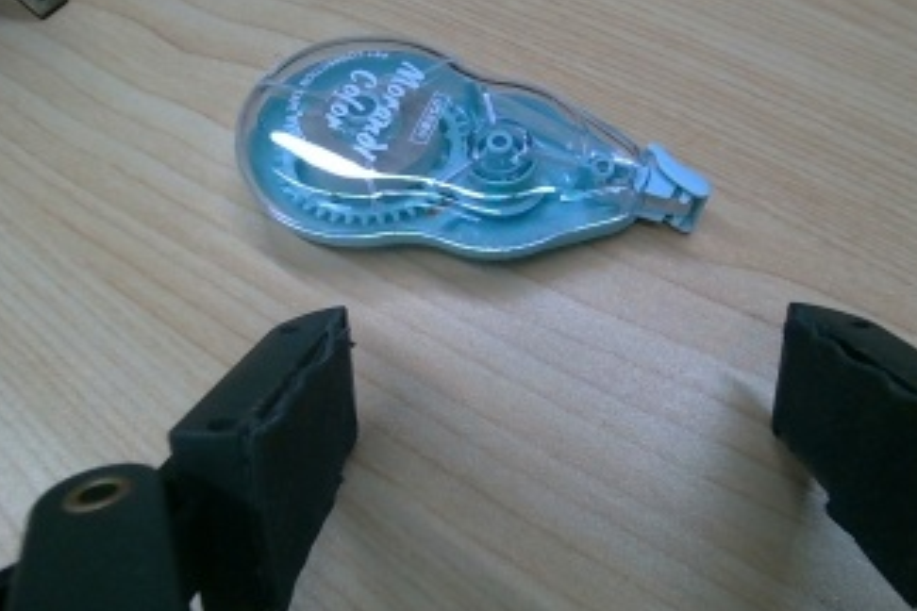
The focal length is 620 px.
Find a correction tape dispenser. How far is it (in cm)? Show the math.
Location: (400, 151)
Edge pixels: (238, 131), (692, 172)
Size in pixels = sqrt((692 - 238)**2 + (172 - 131)**2) = 456 px
Physical size ~ 9.0 cm
Depth = focal length * physical size / size in pixels = 620 * 9.0 / 456 = 12.2 cm
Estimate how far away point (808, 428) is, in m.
0.082
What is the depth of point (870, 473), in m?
0.070
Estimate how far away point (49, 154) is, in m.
0.137
